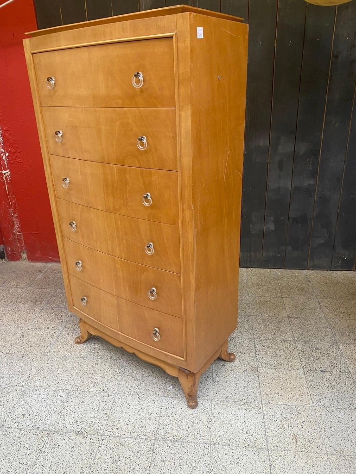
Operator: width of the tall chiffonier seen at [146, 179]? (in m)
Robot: About 0.63 m.
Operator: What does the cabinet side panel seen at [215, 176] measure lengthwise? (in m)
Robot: About 1.12 m.
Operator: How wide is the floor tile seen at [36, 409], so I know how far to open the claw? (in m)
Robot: About 0.16 m.
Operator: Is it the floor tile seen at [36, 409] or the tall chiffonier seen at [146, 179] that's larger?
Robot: The tall chiffonier.
